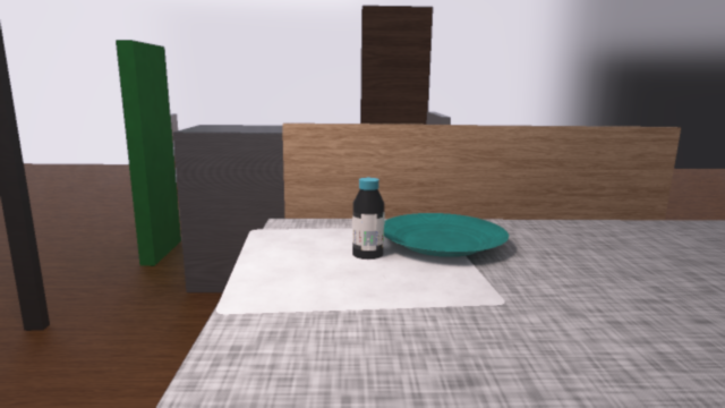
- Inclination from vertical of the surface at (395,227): 63°
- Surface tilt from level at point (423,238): 0°
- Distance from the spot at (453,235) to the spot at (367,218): 20 cm
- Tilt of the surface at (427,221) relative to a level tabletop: 26°
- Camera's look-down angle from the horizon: 14°
